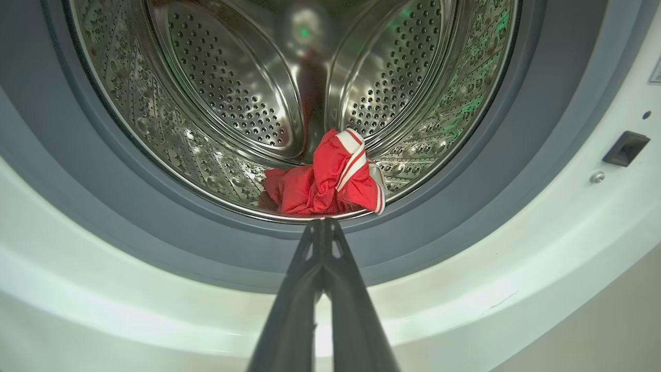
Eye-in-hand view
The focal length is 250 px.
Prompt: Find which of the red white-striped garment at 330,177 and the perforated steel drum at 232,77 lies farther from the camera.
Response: perforated steel drum

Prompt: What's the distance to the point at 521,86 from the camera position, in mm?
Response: 173

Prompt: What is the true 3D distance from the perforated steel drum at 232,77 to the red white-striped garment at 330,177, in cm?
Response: 32.2

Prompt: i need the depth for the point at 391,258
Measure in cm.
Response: 19.7

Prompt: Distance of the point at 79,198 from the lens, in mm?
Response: 137

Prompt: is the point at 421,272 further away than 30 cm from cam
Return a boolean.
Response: false

